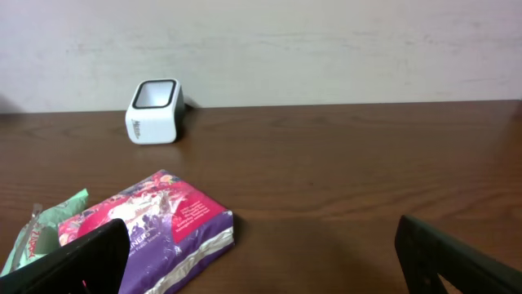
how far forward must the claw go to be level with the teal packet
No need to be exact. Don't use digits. One hundred fifteen millimetres.
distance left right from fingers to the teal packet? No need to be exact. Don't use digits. Two hundred eleven millimetres to the left.
